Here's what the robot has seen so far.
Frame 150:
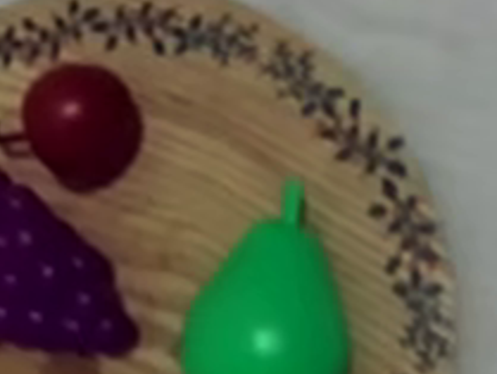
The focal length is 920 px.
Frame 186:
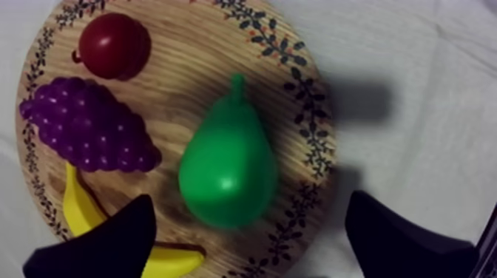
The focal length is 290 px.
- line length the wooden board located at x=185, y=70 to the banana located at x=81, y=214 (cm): 16
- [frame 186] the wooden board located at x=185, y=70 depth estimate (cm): 21
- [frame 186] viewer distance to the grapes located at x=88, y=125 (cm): 18
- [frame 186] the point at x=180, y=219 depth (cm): 24
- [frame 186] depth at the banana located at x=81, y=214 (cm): 23
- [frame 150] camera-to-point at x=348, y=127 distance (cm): 39
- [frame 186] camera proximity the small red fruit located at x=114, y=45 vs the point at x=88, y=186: small red fruit located at x=114, y=45
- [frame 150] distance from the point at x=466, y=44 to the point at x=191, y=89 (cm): 13
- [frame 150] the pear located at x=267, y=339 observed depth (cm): 33
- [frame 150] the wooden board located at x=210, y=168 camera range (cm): 41
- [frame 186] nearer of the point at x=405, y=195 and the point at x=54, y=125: point at x=54, y=125
